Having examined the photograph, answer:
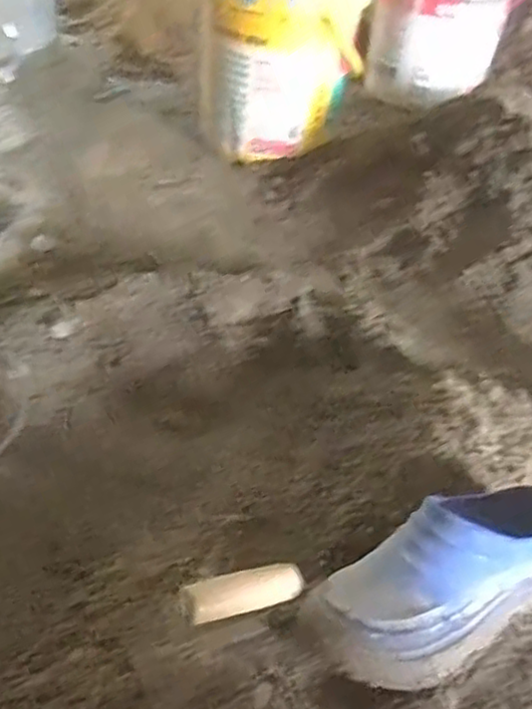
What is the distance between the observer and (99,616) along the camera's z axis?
0.613 metres

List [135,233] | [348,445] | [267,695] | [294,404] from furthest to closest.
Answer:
[135,233] > [294,404] > [348,445] > [267,695]

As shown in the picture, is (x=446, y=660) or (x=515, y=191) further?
(x=515, y=191)

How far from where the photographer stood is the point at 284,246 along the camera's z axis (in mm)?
1277

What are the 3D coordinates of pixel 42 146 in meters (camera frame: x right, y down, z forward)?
(-0.459, -0.424, 1.425)

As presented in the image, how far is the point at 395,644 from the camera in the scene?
534 mm

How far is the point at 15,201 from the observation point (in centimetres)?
130.6

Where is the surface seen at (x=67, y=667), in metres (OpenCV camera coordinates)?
(-0.167, 0.263, 0.551)

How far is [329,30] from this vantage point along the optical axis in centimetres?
128.6

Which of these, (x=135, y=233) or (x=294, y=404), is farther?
(x=135, y=233)

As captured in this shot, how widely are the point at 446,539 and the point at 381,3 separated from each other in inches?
56.67

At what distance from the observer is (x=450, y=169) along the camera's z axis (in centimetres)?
121.3

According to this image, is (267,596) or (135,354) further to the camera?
(135,354)

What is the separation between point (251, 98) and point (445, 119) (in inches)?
14.26

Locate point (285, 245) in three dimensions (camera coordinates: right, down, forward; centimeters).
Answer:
(3.4, -19.7, 127.7)

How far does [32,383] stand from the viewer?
84.9cm

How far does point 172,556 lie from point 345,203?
814mm

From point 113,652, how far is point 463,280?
2.478 ft

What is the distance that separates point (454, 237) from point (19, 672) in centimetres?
87.9

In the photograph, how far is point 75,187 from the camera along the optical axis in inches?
53.48

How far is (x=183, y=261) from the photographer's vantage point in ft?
4.124

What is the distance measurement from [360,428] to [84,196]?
80.8cm

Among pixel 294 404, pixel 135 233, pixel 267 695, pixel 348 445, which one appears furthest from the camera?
pixel 135 233
